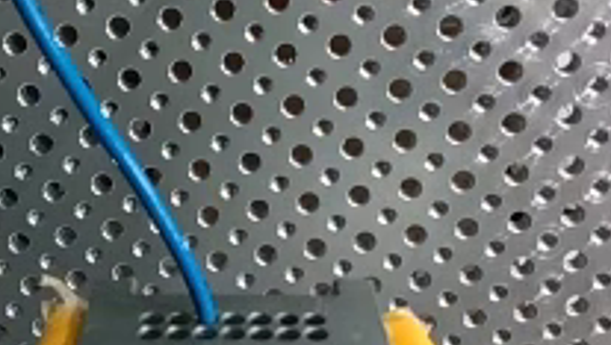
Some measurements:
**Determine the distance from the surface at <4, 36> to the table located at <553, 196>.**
about 21.3 centimeters

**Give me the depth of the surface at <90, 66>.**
about 32.4 centimeters

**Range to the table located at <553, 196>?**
about 34.4 centimeters

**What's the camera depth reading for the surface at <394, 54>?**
about 32.5 centimeters

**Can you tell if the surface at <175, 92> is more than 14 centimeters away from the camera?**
yep

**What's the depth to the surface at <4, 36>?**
about 32.2 centimeters

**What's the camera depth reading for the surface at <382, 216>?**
about 34.8 centimeters

